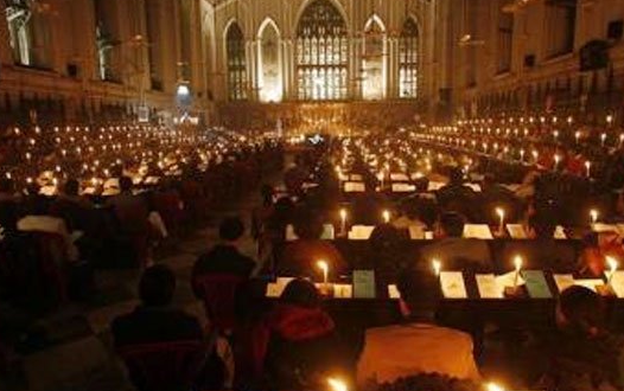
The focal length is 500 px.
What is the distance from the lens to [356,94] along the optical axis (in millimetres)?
42744

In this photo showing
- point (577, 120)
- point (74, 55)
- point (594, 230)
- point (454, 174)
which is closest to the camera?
point (594, 230)

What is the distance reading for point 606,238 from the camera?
5.30m

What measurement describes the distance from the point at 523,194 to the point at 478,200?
4.08ft

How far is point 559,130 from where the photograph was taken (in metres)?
13.5

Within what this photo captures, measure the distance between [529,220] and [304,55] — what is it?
39474 millimetres

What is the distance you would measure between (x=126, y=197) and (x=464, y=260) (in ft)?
19.1

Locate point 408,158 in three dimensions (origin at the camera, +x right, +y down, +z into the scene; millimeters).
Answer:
(3095, -1201, 15922)

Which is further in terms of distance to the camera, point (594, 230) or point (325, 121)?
point (325, 121)

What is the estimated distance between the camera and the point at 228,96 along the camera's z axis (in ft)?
145

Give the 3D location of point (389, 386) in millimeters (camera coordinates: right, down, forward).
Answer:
(416, 1021, 2713)

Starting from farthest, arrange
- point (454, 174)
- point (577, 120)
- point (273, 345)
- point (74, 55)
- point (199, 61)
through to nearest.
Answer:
1. point (199, 61)
2. point (74, 55)
3. point (577, 120)
4. point (454, 174)
5. point (273, 345)

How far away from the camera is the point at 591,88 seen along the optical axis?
45.2 ft

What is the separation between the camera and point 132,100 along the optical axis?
25.3m

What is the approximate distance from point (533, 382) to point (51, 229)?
6.00 meters

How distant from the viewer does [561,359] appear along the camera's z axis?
10.9 ft

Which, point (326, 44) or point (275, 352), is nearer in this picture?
point (275, 352)

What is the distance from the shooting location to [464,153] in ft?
57.0

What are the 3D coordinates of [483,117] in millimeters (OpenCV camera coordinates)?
(8305, -3769, 23943)

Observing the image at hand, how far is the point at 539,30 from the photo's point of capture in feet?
60.8

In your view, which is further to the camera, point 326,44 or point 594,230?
point 326,44

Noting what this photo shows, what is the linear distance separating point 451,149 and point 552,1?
241 inches

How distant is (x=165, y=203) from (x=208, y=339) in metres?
4.97
